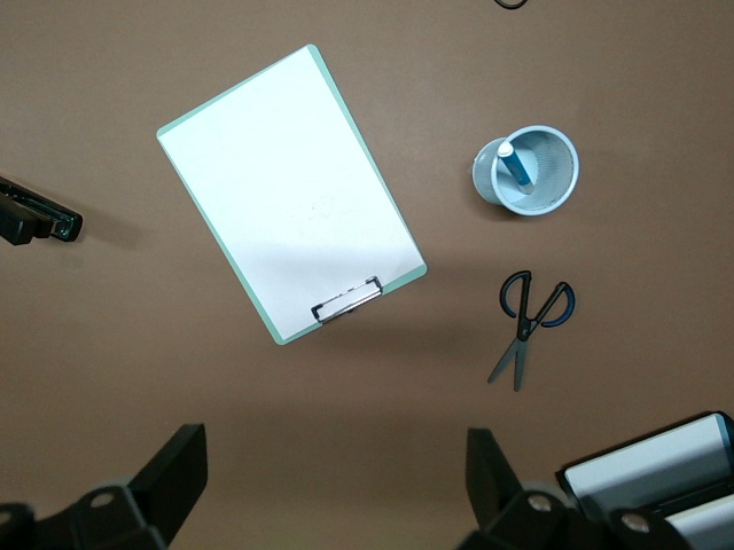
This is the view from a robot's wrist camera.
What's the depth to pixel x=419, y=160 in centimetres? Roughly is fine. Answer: 54
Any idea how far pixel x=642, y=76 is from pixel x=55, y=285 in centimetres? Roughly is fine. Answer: 78
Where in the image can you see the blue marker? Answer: x=516, y=169
